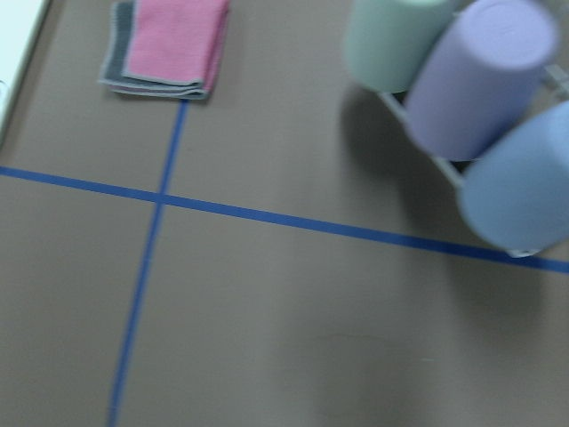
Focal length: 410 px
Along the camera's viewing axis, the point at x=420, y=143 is 34 cm out.
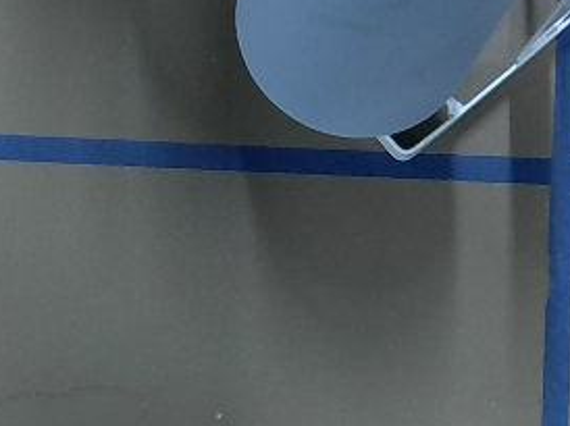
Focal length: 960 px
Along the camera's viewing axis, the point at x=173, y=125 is 37 cm out.
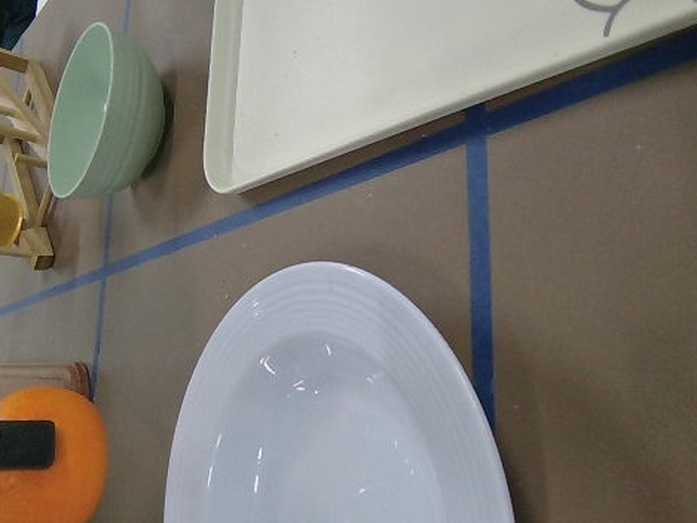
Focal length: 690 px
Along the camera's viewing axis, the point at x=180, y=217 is 48 cm out.
